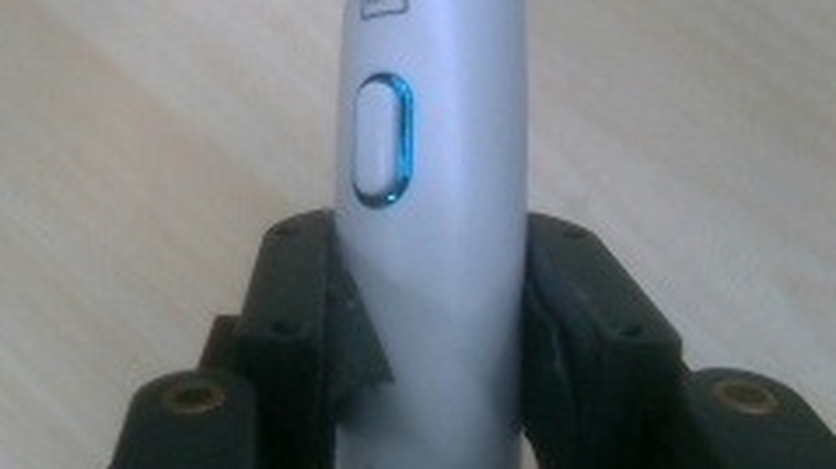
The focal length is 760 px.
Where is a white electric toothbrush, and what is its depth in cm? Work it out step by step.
Position in the image: (431, 106)
Edges: (336, 219), (522, 222)
Apparent size = sqrt((522 - 336)**2 + (222 - 219)**2) = 186 px
Real size ~ 2.2 cm
Distance from the camera = focal length * real size / apparent size = 760 * 2.2 / 186 = 9.0 cm
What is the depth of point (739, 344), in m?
0.188
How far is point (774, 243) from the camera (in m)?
0.190
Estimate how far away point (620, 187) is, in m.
0.196
